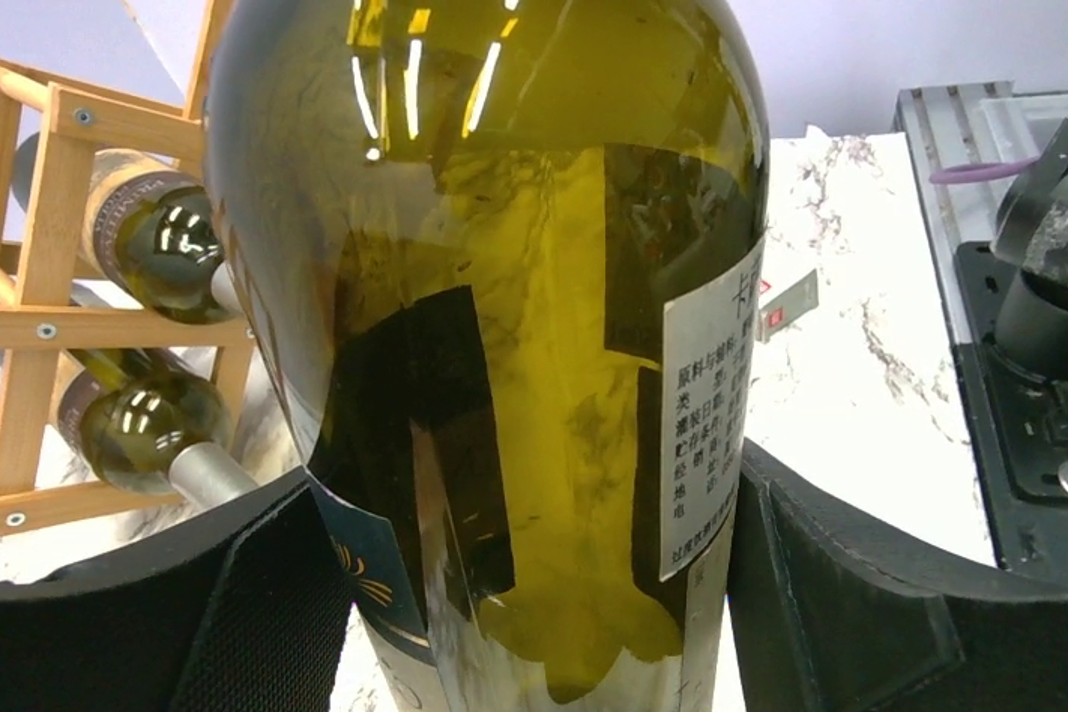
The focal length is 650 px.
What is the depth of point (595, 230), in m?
0.069
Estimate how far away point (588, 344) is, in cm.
7.3
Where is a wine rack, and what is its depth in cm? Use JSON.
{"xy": [5, 314], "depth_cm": 30.0}
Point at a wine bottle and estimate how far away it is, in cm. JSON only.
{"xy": [487, 158], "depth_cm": 6.4}
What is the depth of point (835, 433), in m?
0.381
